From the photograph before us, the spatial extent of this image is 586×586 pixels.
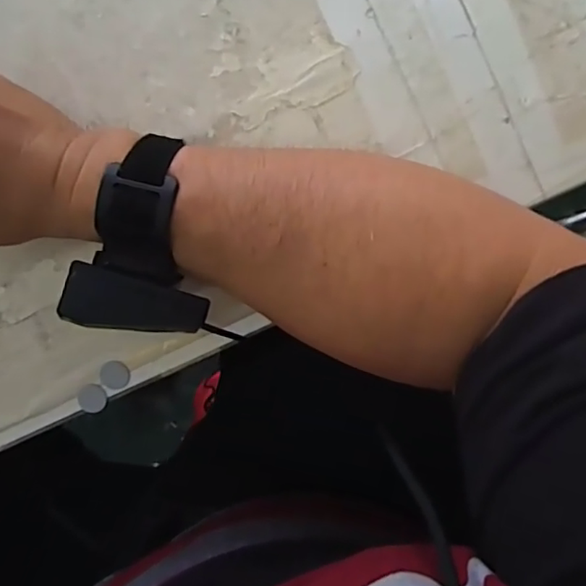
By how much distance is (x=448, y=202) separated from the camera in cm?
24.9

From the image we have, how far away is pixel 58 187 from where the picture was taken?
0.887ft

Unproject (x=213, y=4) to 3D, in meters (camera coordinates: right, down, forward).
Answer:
(-0.044, -0.159, 0.318)

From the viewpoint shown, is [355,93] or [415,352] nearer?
[415,352]

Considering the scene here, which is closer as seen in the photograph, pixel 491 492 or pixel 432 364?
pixel 491 492

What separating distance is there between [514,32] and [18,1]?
0.28 m

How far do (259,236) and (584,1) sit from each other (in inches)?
8.47

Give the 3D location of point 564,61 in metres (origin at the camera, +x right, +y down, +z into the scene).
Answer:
(0.145, -0.124, 0.307)

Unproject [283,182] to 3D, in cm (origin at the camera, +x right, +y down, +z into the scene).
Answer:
(-0.4, -5.0, 26.3)

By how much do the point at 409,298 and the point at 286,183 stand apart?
0.08 m

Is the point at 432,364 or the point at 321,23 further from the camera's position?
the point at 321,23

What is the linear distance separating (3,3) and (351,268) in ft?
0.83

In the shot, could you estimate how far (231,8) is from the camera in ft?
1.05

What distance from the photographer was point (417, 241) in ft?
0.81

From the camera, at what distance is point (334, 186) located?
0.853 ft

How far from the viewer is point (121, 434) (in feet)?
3.53

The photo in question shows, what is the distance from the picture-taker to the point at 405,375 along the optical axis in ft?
0.89

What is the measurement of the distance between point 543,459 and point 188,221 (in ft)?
0.58

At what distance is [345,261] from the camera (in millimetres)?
254

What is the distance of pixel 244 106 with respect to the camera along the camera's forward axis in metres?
0.33

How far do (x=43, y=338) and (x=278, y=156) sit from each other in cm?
18.8

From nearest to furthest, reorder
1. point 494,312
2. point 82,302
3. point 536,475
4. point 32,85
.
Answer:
point 536,475, point 494,312, point 82,302, point 32,85

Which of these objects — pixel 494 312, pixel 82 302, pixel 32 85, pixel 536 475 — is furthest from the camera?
pixel 32 85
